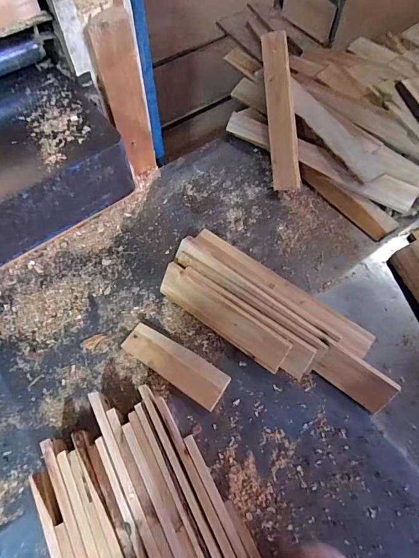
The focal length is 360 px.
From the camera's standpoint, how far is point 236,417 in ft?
2.050

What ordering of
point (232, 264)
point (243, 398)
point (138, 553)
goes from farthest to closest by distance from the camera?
point (232, 264) → point (243, 398) → point (138, 553)

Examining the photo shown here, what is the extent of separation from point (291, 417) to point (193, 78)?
6.556 feet

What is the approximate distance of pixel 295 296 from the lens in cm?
69.3

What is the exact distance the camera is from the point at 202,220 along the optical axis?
81.6 cm

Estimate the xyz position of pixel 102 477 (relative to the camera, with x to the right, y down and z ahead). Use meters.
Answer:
(-0.156, 0.290, 0.521)

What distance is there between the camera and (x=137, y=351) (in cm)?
67.2

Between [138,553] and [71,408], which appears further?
[71,408]

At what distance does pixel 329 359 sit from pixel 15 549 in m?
0.573

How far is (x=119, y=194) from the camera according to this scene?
25.29 inches

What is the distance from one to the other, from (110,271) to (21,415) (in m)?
0.311

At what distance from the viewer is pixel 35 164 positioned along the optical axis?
1.773 ft

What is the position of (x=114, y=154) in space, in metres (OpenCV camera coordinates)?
(-0.155, -0.202, 0.582)

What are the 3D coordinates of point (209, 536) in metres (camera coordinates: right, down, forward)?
(0.000, 0.354, 0.492)

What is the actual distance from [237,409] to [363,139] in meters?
0.680

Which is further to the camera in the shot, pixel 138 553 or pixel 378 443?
pixel 378 443

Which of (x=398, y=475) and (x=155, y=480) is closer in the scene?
(x=155, y=480)

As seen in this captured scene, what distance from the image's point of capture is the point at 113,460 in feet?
1.745

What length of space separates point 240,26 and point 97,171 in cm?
170.4

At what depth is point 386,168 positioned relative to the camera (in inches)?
32.61

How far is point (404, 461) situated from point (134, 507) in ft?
1.440

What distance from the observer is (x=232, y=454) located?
1.969 ft

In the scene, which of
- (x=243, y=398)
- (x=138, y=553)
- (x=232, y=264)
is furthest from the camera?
(x=232, y=264)
